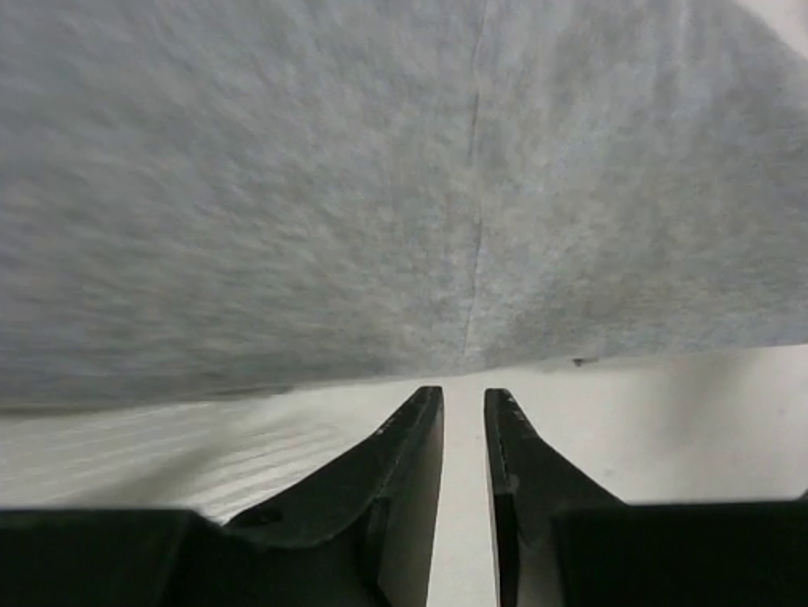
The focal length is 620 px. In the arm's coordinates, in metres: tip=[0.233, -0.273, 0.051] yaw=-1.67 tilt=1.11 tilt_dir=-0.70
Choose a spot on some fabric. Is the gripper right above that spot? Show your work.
Fabric: at (195, 205)
Spot straight below the gripper: (366, 389)
Error right in the picture ≈ -0.049 m
Error up in the picture ≈ 0.044 m
Picture right, in the arm's axes = (cos(yaw), sin(yaw)) = (cos(-1.67), sin(-1.67)) = (-0.099, -0.995)
Picture up, in the arm's axes = (-sin(yaw), cos(yaw)) = (0.995, -0.099)
Move = error right · picture right + error up · picture up = -0.049 · (-0.099, -0.995) + 0.044 · (0.995, -0.099) = (0.049, 0.044) m
Target = tip + move = (0.233, -0.273) + (0.049, 0.044) = (0.282, -0.229) m
Length of the move = √(0.049² + 0.044²) = 0.066 m
Lined up (within 0.02 m)? 0.066 ≥ 0.02, so no
